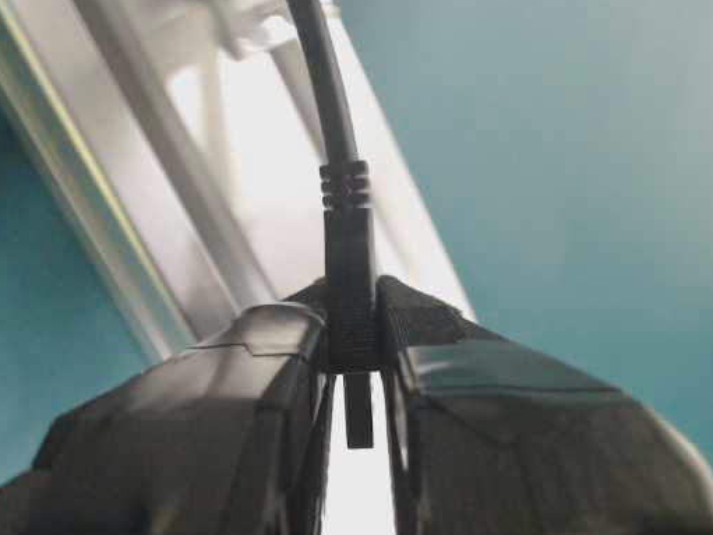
Okay, pixel (447, 14) versus the plug at pixel (349, 264): which one's closer to the camera? Use a full sentence.
=> Comparing pixel (447, 14) and the plug at pixel (349, 264), the smaller distance from the camera belongs to the plug at pixel (349, 264).
Tell me the distance from the viewpoint to pixel (24, 242). Report lengths in millimeters. Use a full sentence.
=> The depth at pixel (24, 242) is 168 mm.
What's the distance from my viewpoint to pixel (279, 44) in millimeters? Use a full sentence.
=> Pixel (279, 44) lies at roughly 162 mm from the camera.
Determine whether pixel (102, 34) is positioned at a distance of less than 300 mm from the camera. (Y/N)
=> Y
If I'm looking through this camera, how far away is pixel (43, 158) in millimeters? Use a full sentence.
=> The camera sees pixel (43, 158) at a depth of 164 mm.
